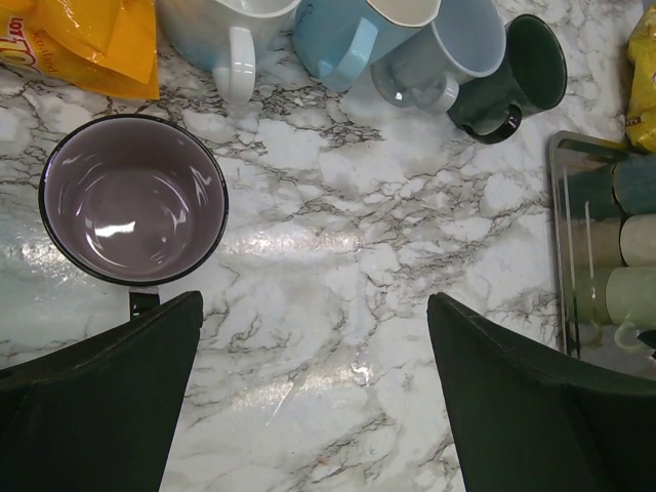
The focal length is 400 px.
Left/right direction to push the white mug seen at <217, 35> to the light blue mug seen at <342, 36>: right.
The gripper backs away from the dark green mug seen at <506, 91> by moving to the left.
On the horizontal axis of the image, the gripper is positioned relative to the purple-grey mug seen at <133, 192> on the right.
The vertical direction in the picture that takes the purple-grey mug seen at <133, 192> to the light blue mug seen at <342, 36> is up.
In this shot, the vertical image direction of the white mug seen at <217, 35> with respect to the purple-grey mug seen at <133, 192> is up.
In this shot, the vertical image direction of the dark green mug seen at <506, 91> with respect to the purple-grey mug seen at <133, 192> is up.
